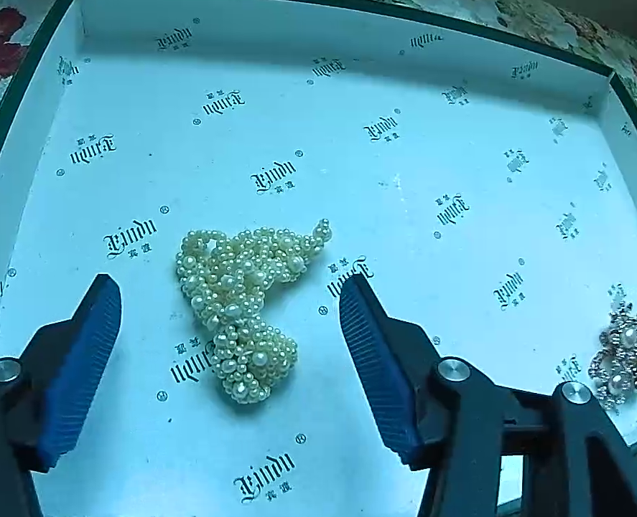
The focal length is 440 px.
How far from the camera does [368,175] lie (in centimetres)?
18.2

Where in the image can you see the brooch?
[623,357]

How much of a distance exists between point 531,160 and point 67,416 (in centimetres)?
23.1

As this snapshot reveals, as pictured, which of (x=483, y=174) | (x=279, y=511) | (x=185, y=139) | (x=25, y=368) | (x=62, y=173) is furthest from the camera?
(x=483, y=174)

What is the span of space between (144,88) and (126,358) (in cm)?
11.7

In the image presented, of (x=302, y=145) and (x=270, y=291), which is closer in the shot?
(x=270, y=291)

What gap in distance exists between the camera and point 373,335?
10.0 cm

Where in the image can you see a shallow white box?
[375, 20]

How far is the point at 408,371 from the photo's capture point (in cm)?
8.6

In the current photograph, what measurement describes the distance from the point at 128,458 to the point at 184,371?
0.110 feet

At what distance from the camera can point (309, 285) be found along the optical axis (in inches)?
6.08

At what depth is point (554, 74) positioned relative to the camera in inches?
9.08

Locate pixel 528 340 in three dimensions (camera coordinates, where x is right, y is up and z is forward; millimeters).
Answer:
(88, -37, 168)

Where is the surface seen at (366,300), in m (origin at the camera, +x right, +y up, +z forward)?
(0.012, -0.010, 0.107)

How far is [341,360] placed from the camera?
0.15 m

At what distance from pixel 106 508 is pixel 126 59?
186 mm

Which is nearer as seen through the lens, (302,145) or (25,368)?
(25,368)

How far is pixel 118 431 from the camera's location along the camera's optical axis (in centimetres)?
11.7

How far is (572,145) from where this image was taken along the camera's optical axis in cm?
23.4
